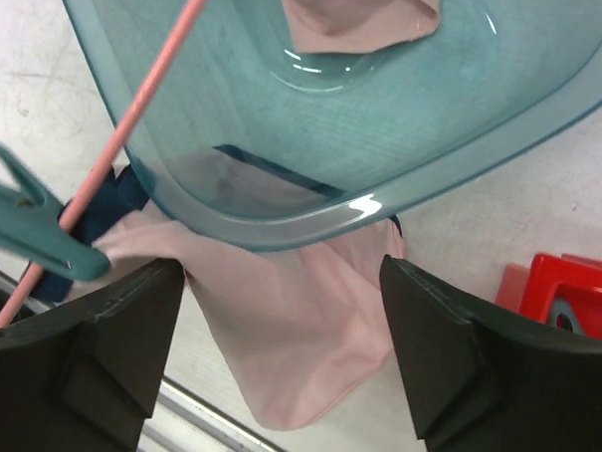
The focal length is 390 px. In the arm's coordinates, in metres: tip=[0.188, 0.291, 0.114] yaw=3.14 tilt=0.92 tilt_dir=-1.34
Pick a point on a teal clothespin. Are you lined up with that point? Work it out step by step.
Teal clothespin: pixel (17, 220)
Where the gripper would land if lowered vertically: (292, 254)
Offset right in the picture ≈ -0.060 m
Offset up in the picture ≈ 0.015 m
Picture right, in the arm's axes = (cos(yaw), sin(yaw)) = (cos(3.14), sin(3.14)) = (-1.000, 0.002)
Picture up, in the arm's axes = (-sin(yaw), cos(yaw)) = (-0.002, -1.000)
Move = offset right × picture right + offset up × picture up = -0.060 × (-1.000, 0.002) + 0.015 × (-0.002, -1.000) = (0.060, -0.015) m
Target = tip + move = (0.188, 0.291) + (0.060, -0.015) = (0.248, 0.276) m
Distance to move = √(0.060² + (-0.015)²) = 0.062 m
Lined up (within 0.02 m)? 0.062 ≥ 0.02, so no
